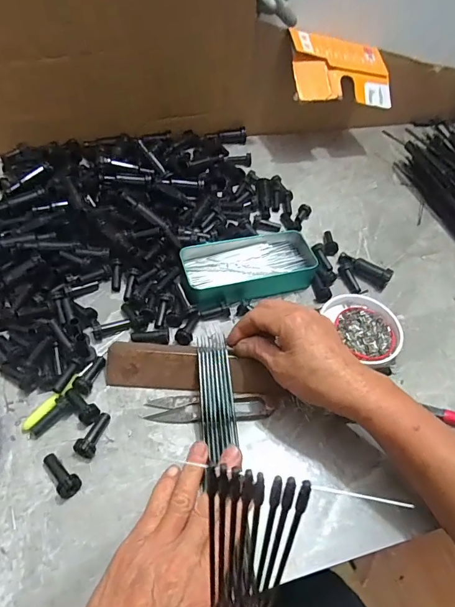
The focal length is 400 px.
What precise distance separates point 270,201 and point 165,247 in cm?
18.2

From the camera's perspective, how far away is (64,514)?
31.3 cm

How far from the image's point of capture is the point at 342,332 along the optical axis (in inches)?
16.93

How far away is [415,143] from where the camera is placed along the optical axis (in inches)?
26.20

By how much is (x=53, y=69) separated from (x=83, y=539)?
22.96 inches

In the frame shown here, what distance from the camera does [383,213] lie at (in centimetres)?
58.2

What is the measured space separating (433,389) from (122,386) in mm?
314

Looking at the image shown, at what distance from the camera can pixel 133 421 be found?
363mm

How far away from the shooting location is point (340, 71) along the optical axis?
1.951 ft

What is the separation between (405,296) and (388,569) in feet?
2.805

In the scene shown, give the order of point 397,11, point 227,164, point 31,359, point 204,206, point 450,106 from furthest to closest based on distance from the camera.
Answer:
point 397,11
point 450,106
point 227,164
point 204,206
point 31,359

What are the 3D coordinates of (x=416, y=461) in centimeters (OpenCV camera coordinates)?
(13.8, 11.5, 29.2)

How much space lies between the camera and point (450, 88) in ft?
2.405

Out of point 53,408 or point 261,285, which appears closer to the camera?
point 53,408

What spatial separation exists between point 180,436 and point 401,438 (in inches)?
7.19

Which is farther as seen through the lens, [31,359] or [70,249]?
[70,249]

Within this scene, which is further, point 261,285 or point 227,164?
point 227,164

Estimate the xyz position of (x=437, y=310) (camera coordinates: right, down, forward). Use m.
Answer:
(0.251, 0.008, 0.477)

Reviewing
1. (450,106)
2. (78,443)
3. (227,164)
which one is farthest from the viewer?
(450,106)

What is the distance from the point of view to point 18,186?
516 millimetres

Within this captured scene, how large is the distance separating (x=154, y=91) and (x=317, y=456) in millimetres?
540

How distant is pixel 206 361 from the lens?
373 millimetres

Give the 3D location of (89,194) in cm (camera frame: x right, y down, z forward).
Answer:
(-17.8, -14.0, 51.3)
